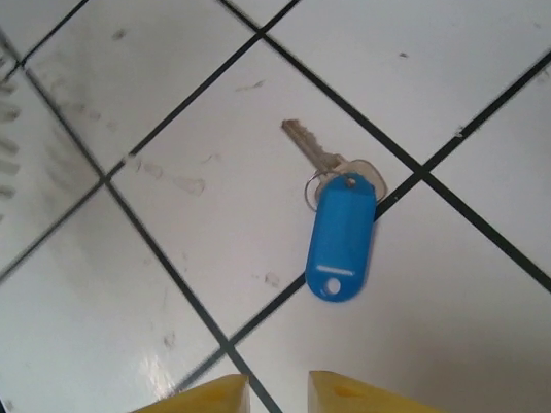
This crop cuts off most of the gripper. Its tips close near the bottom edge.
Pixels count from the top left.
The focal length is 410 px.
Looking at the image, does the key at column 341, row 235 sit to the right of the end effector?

yep

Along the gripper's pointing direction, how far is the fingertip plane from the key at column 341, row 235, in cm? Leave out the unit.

6.7

